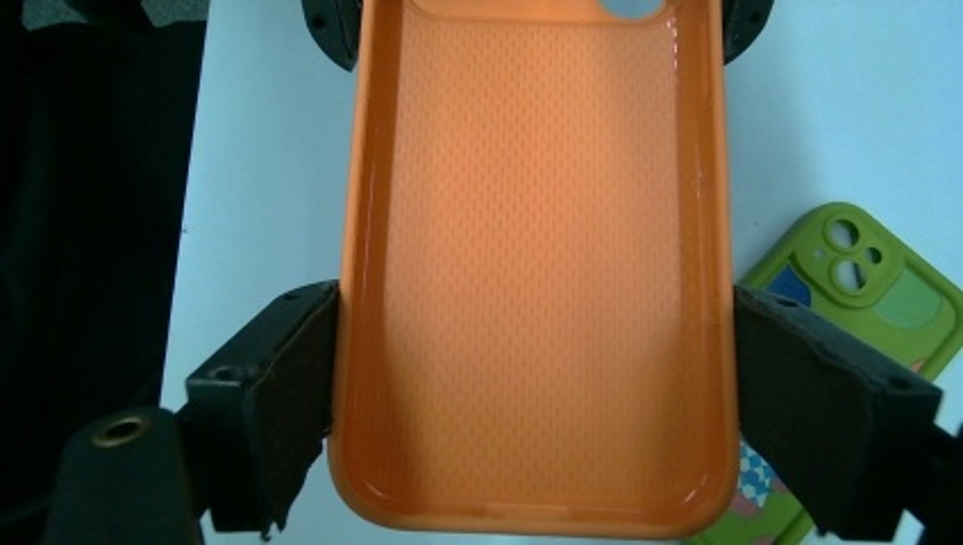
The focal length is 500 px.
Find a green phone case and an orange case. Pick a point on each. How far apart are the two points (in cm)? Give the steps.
Green phone case: at (841, 266), depth ~ 20.0 cm
Orange case: at (537, 373), depth ~ 8.9 cm
Gap in the image plane ~ 13.9 cm
Depth gap = 20.0 - 8.9 = 11.1 cm
Total distance = sqrt(gap in the image plane**2 + depth gap**2) = sqrt(13.9**2 + 11.1**2) = 17.8 cm
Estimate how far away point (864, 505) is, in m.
0.058
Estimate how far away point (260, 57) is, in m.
0.236
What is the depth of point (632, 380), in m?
0.088
